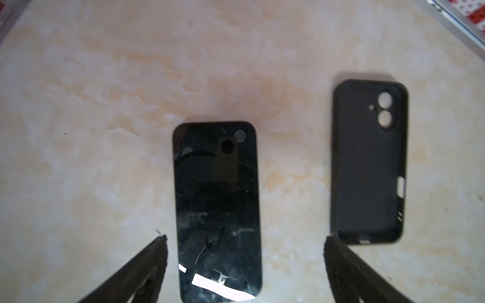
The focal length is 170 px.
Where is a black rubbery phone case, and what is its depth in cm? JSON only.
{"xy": [369, 147], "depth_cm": 17.5}
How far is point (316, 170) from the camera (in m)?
0.17
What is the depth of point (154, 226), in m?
0.15
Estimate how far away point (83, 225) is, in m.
0.14
